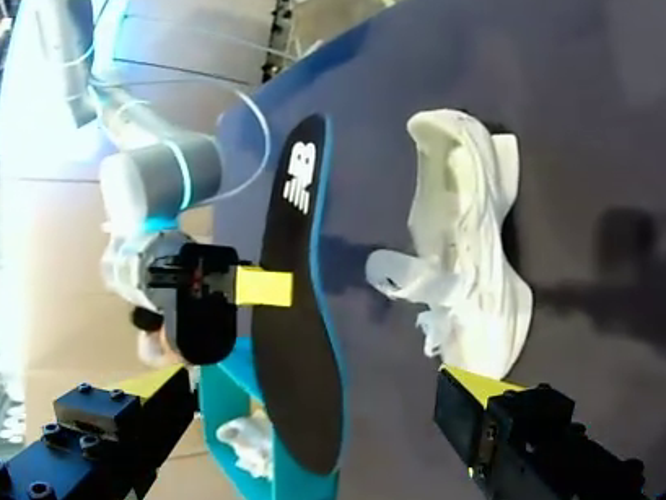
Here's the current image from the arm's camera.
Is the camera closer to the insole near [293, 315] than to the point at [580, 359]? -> Yes.
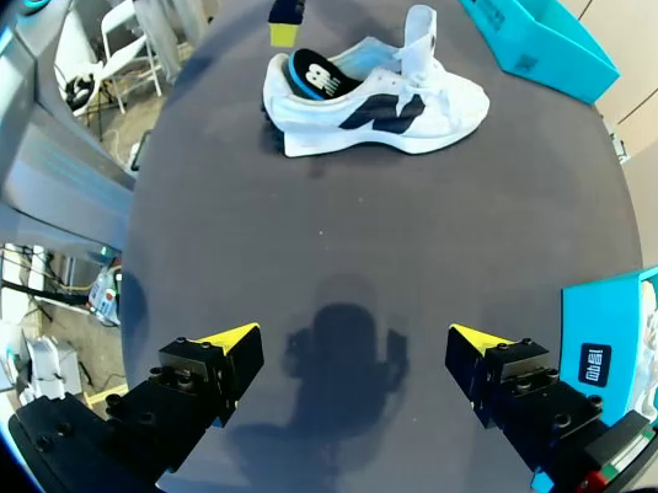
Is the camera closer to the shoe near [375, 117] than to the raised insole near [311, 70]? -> No.
